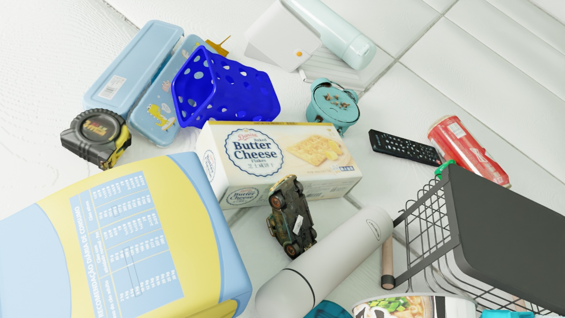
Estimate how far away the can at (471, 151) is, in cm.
74.7
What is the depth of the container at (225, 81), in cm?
54.9
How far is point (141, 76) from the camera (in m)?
0.550
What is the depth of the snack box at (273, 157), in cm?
55.1
